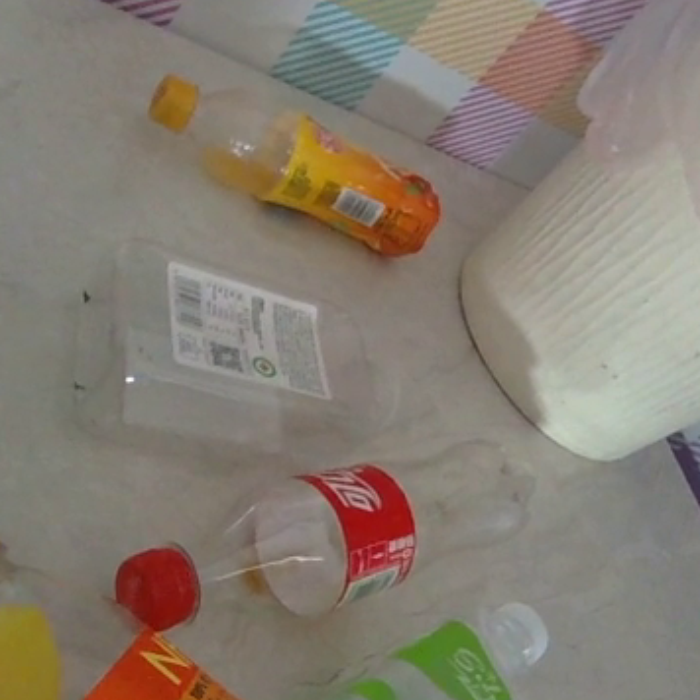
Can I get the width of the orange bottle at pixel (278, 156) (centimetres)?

Somewhere near 5.8 cm.

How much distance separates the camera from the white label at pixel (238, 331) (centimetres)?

The camera is 37.1 cm from the white label at pixel (238, 331).

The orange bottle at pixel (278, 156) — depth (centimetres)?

The depth is 48.6 cm.

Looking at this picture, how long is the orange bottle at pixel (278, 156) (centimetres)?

20.4 cm or so.

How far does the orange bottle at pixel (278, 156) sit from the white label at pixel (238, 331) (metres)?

Best guess: 0.162 m.

